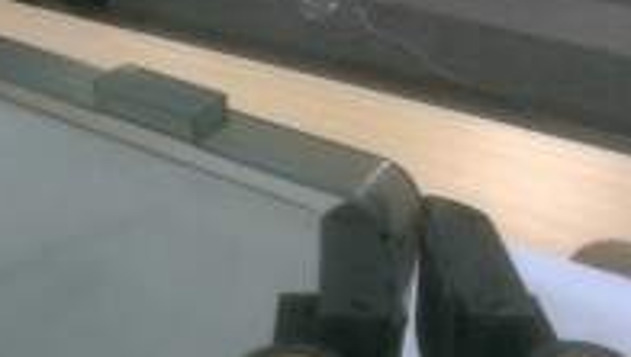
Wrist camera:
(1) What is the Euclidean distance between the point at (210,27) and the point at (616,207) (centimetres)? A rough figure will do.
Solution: 143 centimetres
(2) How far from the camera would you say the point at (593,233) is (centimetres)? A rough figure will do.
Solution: 32 centimetres
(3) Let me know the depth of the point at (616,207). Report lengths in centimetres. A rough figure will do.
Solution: 33 centimetres
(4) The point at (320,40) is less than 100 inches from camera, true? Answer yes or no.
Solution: Yes
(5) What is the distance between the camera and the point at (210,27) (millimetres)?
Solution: 1664 millimetres
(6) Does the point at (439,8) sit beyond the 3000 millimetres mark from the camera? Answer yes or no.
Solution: No
